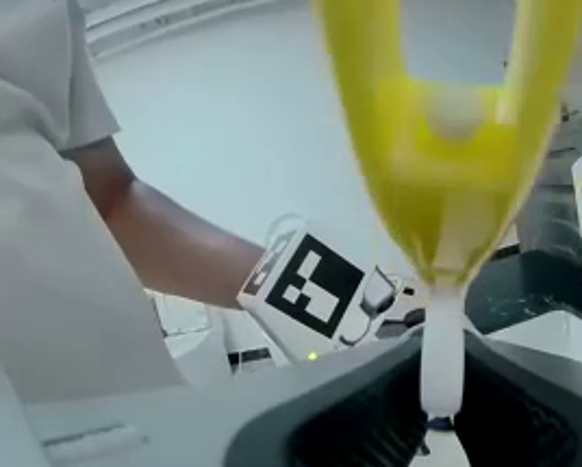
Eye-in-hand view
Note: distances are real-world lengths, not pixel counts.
From the spot at pixel (x=248, y=166) to the spot at pixel (x=313, y=287) it is 2.35 meters.
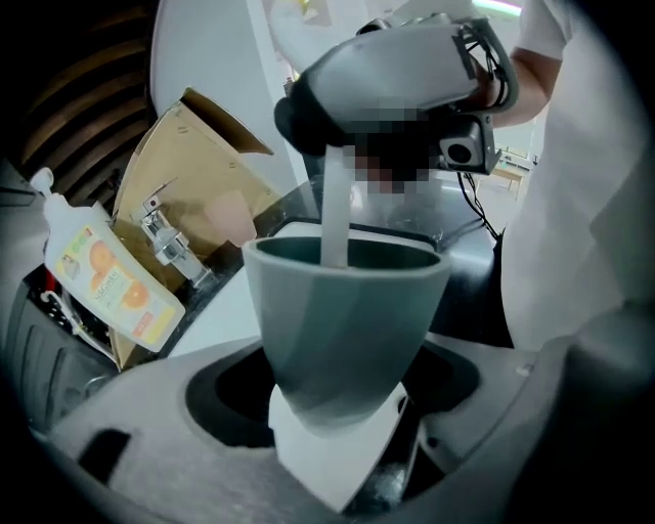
From the spot at pixel (x=422, y=244) to the spot at pixel (x=420, y=259) it is 0.17 meters.
